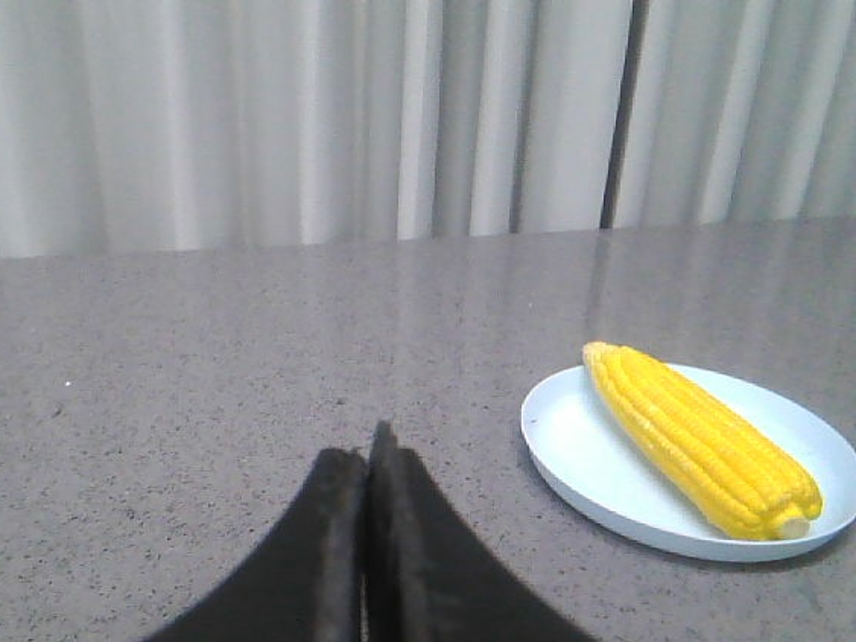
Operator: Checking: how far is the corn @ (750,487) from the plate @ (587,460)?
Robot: ~0.090 m
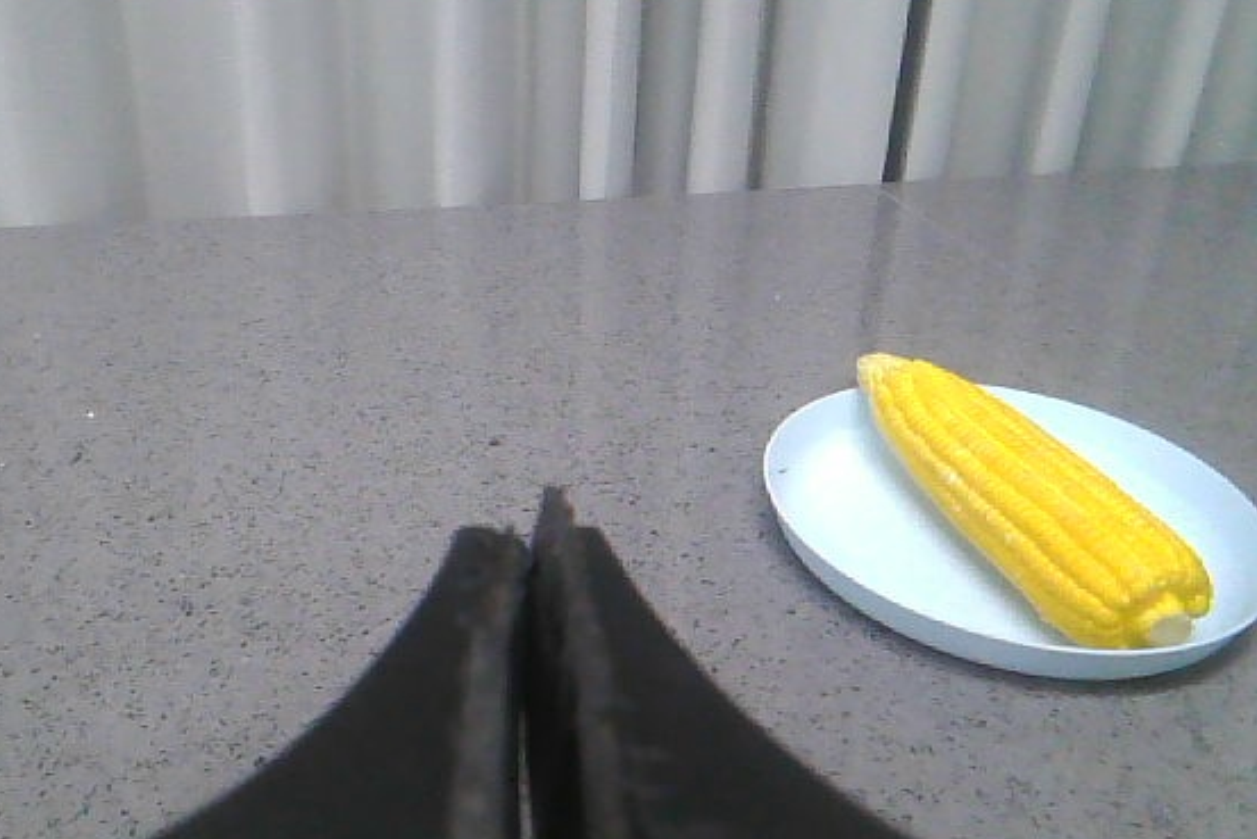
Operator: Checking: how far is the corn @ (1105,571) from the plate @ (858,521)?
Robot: ~0.095 m
